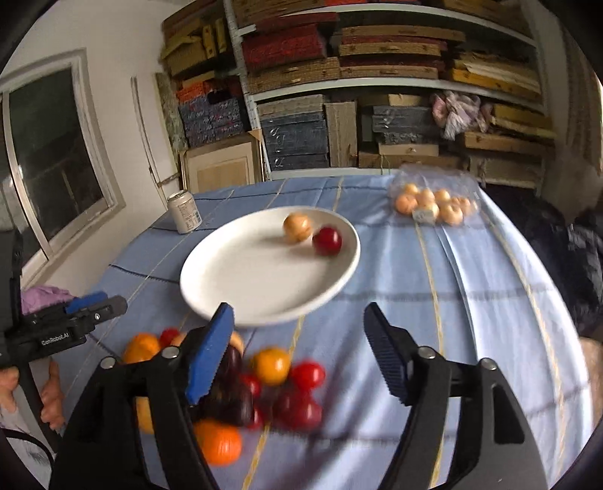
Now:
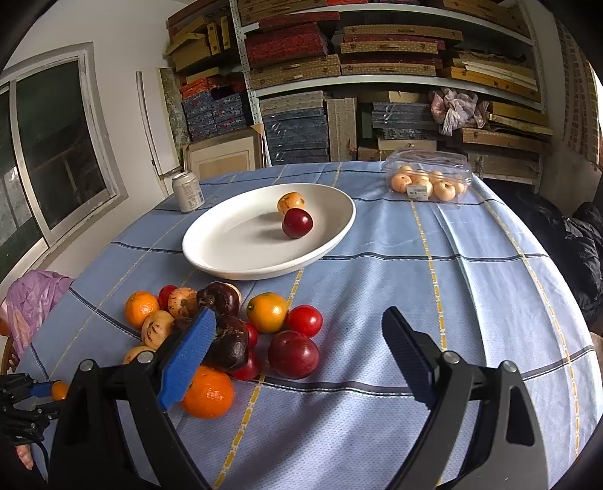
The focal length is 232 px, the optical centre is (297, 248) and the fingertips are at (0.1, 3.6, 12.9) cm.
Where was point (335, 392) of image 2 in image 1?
[336, 444]
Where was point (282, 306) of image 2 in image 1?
[284, 359]
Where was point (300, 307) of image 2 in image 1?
[304, 364]
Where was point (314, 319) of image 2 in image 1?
[317, 375]
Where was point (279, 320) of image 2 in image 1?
[282, 375]
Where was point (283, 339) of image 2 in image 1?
[287, 401]
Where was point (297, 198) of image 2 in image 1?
[298, 223]
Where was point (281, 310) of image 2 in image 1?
[284, 364]
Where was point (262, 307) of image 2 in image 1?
[264, 363]
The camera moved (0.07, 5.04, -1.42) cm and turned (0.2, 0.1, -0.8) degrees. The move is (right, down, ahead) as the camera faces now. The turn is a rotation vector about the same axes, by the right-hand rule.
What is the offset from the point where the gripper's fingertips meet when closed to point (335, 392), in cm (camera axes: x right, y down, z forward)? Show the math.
Match in image 1: (336, 444)
Lens distortion: too large to triangulate
Estimated depth ≈ 15.0 cm
Right of the camera ≈ 2.8 cm
Down from the camera ≈ 11.0 cm
From the fingertips = (right, down, depth) - fingertips = (2.8, 11.0, 15.0) - (0.1, 3.6, 12.9) = (2.7, 7.4, 2.1) cm
Is that point where the fingertips would close? no
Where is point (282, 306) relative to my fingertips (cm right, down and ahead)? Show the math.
Match in image 1: (284, 359)
Lens distortion: too large to triangulate
Estimated depth ≈ 20.0 cm
Right of the camera = (x - centre x) · depth / focal length = (282 - 297) · 20.0 / 232 = -1.3 cm
Down from the camera = (y - centre y) · depth / focal length = (306 - 248) · 20.0 / 232 = 5.0 cm
From the fingertips = (right, down, depth) - fingertips = (-1.3, 5.0, 20.0) - (0.1, 3.6, 12.9) = (-1.4, 1.4, 7.1) cm
Is that point where the fingertips would close? no
